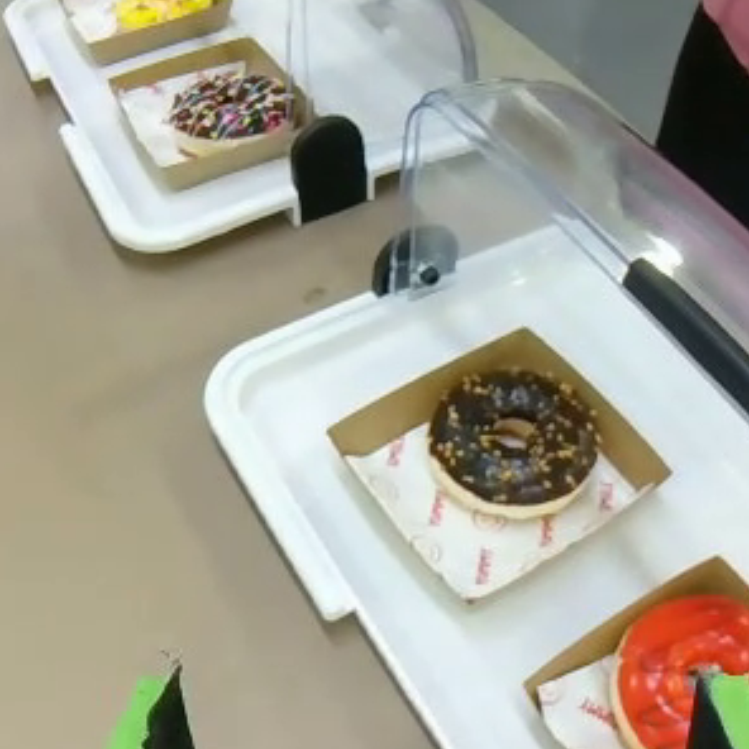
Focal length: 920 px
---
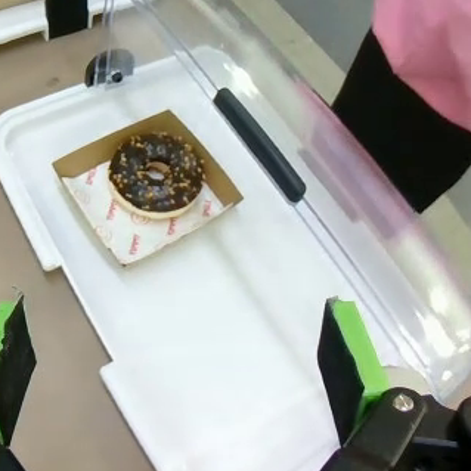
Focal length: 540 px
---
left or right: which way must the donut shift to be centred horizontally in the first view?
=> Left
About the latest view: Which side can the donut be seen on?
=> Left
